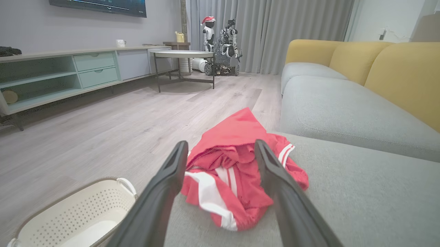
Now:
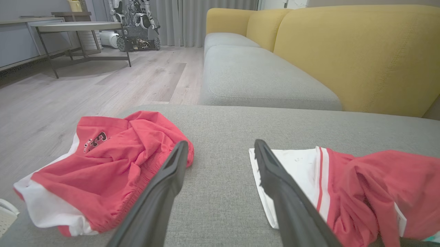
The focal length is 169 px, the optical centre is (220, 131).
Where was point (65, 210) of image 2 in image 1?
[218, 203]
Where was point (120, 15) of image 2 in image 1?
[211, 46]
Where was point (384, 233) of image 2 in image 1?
out of view
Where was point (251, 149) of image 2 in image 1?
[367, 191]
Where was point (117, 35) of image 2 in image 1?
[205, 61]
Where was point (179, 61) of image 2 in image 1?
[256, 87]
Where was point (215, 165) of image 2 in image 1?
[328, 199]
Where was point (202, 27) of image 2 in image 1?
[281, 57]
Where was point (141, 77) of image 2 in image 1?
[222, 98]
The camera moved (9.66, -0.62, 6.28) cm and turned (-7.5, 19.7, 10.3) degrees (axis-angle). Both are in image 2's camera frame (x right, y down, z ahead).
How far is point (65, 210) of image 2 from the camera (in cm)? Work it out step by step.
In image 1: (218, 203)
Lens distortion: too large to triangulate
Depth by eye ~ 16.5 cm
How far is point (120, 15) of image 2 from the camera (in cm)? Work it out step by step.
In image 1: (211, 46)
Lens distortion: small
With the camera's turn undone = (211, 46) rotated by (7.5, -19.7, -10.3) degrees = (125, 14)
Parallax in x = 125 - 120 = 5 px, too small to triangulate
Depth by eye ~ 279.6 cm
